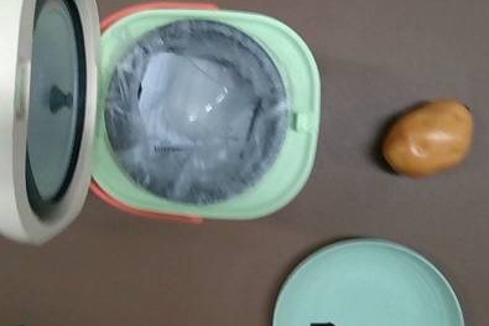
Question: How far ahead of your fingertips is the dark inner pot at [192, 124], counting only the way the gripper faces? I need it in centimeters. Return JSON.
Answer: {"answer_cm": 20.8}

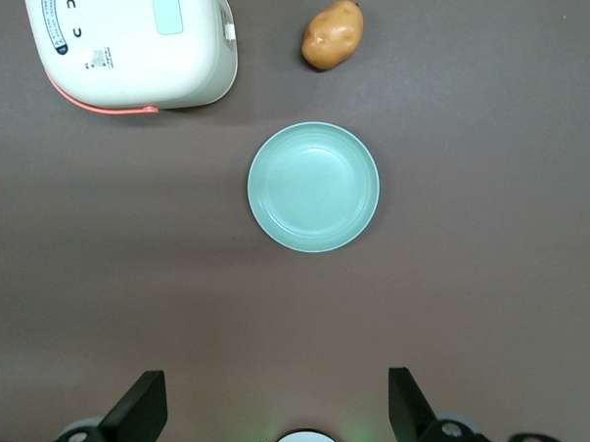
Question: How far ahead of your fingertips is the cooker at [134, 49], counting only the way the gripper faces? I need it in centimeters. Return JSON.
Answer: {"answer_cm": 24.5}

